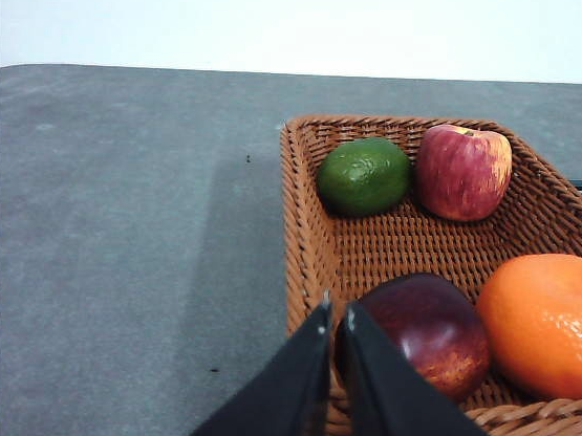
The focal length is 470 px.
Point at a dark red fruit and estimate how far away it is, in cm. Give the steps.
Pixel: (430, 331)
Opposite edges: (394, 278), (481, 381)
Span in the image = √((481 - 394)² + (381 - 278)²) = 135 px
True span ≈ 5.7 cm
Depth = focal length × true span / span in the image = 470 × 5.7 / 135 = 19.8 cm
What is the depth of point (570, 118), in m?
0.638
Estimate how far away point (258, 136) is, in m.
0.516
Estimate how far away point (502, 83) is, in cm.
75.8
